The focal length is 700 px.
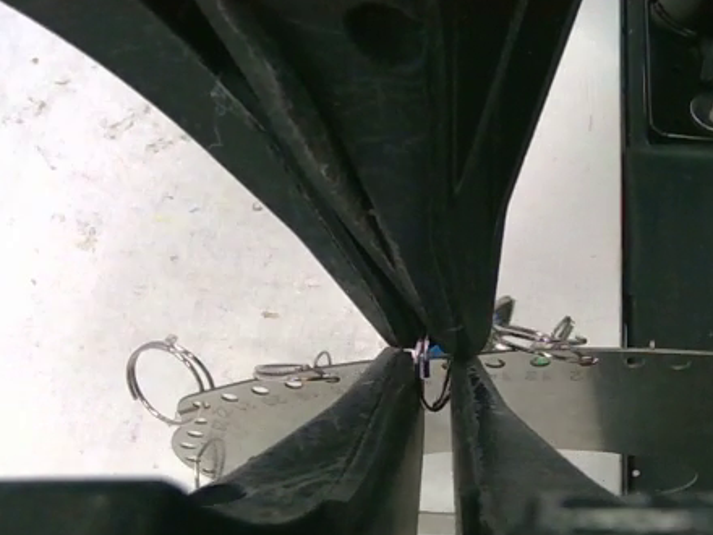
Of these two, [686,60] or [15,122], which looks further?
[15,122]

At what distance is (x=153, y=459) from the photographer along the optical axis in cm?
28.8

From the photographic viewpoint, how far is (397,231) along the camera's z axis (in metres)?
0.10

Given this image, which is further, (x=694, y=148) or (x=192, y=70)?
(x=694, y=148)

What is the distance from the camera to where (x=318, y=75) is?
7.9 cm

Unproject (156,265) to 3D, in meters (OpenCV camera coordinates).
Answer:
(-0.091, -0.001, 0.343)

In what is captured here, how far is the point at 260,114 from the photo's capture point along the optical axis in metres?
0.09

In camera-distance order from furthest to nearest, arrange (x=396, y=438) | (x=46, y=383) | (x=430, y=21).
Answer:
(x=46, y=383) > (x=396, y=438) > (x=430, y=21)

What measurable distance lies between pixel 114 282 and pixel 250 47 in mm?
284

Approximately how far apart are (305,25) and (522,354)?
9.4cm

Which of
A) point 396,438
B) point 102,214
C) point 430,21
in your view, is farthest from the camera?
point 102,214

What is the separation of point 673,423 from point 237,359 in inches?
7.88

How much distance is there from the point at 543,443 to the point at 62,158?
0.36m

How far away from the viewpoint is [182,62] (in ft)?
0.28

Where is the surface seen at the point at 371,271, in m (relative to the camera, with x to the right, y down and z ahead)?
(0.003, 0.001, 0.117)

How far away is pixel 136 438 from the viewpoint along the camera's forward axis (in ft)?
0.97

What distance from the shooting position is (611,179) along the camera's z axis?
33.8 centimetres

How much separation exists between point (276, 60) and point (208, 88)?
14mm

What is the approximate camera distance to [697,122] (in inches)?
13.47

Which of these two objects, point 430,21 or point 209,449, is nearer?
point 430,21

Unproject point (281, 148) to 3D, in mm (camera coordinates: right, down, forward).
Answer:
(-10, -16, 96)

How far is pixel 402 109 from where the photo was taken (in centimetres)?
8.1

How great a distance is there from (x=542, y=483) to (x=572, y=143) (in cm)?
30.6
